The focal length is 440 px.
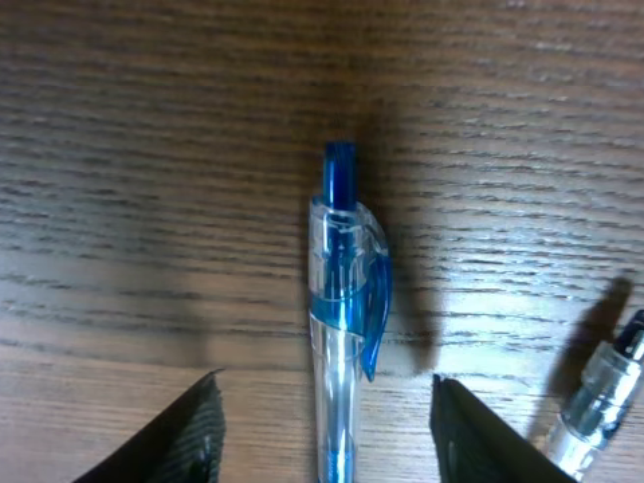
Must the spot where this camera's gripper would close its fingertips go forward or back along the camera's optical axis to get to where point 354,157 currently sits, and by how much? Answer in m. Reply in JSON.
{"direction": "back", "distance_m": 0.019}

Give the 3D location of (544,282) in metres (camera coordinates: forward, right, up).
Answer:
(0.091, 0.047, -0.009)

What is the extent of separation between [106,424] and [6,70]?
0.090 metres

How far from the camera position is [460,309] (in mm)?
95

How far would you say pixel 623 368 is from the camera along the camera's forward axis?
0.089 m

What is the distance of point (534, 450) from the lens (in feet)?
0.205

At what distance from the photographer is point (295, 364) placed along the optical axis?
105 mm

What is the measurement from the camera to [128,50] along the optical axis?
0.237 feet

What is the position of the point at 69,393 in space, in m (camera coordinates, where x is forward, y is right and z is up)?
(0.112, -0.065, -0.039)

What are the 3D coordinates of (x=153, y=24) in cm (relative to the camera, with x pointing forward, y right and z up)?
(7.0, -2.7, 3.5)

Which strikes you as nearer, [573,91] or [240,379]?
[573,91]

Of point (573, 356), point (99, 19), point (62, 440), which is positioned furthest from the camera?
point (62, 440)

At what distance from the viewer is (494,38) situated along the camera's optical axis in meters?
0.069

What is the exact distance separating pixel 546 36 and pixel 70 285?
104 millimetres

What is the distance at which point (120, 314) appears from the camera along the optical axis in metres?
0.099

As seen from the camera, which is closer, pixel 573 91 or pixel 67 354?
pixel 573 91

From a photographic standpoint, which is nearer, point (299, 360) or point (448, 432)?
point (448, 432)

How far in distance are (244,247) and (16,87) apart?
4.9 cm

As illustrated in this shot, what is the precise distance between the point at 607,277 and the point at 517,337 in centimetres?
2.3

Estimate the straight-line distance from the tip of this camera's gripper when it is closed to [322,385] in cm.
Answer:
0.4

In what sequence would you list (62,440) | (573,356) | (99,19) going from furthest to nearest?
(62,440)
(573,356)
(99,19)

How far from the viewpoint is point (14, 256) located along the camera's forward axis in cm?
9.3

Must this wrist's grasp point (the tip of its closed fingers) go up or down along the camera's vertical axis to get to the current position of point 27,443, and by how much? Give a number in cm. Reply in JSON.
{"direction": "down", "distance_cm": 2.2}

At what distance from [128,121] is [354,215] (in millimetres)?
44

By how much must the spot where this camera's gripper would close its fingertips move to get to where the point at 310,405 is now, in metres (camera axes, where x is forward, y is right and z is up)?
(0.017, -0.004, -0.008)

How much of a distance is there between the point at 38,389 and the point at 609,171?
0.460ft

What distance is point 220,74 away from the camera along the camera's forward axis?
2.89 inches
